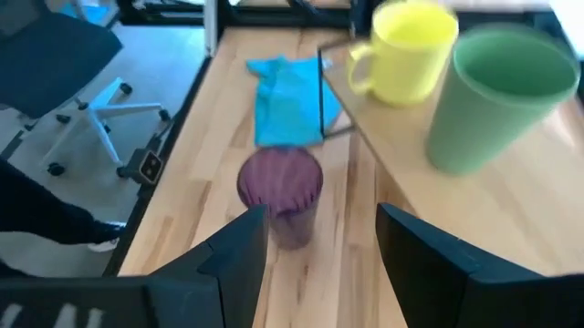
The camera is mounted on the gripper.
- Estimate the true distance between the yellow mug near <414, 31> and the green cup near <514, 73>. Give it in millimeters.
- 131 millimetres
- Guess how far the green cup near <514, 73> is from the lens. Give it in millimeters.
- 257 millimetres
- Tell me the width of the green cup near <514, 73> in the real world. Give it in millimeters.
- 86 millimetres
